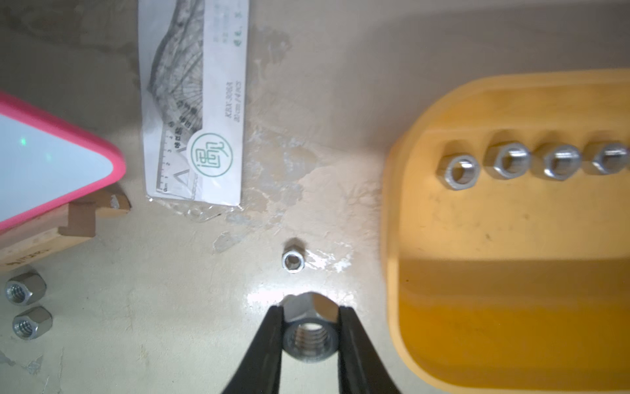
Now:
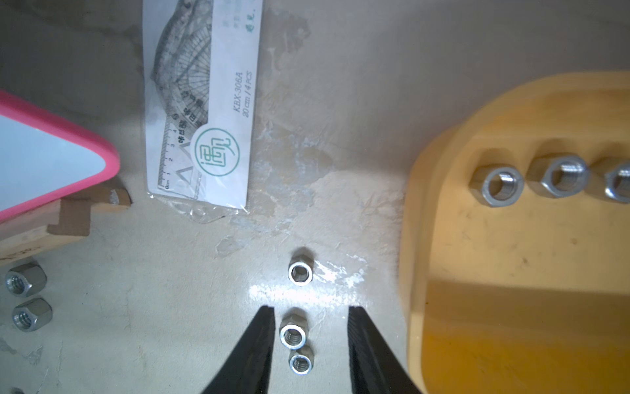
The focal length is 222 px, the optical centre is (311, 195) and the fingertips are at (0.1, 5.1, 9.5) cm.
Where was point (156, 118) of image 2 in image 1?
[153, 126]
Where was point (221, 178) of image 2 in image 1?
[217, 179]
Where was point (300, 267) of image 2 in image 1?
[293, 256]
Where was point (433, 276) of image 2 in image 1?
[410, 256]
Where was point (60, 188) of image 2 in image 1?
[69, 192]
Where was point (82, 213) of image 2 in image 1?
[88, 216]
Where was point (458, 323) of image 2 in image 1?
[435, 296]
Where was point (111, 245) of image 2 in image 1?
[111, 249]
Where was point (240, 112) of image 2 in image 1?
[231, 118]
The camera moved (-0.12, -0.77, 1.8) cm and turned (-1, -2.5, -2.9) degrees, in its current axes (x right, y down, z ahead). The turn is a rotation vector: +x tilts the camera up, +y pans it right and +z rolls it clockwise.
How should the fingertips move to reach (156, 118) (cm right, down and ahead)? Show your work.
Same point in image 1: (153, 126)
Lens distortion: small
Without the rotation = (153, 126) rotated by (1, 2.5, 2.9) degrees = (170, 116)
Disparity in x = 170 - 156 = 14 px
Pixels from centre = 170 - 311 = -141 px
Depth = (focal length * move right - pixels from centre * move ahead) / disparity = (222 * (-0.12) - (-141) * 1.8) / 14 = (-26.64 - (-253.8)) / 14 = 227.16 / 14 = 16.2 cm
Right of the camera: about -11.4 cm
Down from the camera: about -5.3 cm
Offset = (right, down, depth) - fingertips = (-11.4, -5.3, 16.2) - (0.1, 5.1, 9.5) = (-11.5, -10.4, 6.7) cm
Between the fingers? no
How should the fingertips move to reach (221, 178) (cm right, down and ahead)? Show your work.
Same point in image 1: (217, 179)
Lens distortion: small
Without the rotation = (217, 179) rotated by (1, 2.5, 2.9) degrees = (229, 171)
Disparity in x = 229 - 221 = 8 px, too small to triangulate
Depth: about 16.4 cm
Right of the camera = (x - centre x) * depth / focal length = (221 - 311) * 16.4 / 222 = -6.6 cm
Down from the camera = (y - centre y) * depth / focal length = (178 - 195) * 16.4 / 222 = -1.3 cm
Offset = (right, down, depth) - fingertips = (-6.6, -1.3, 16.4) - (0.1, 5.1, 9.5) = (-6.7, -6.4, 6.9) cm
Between the fingers? no
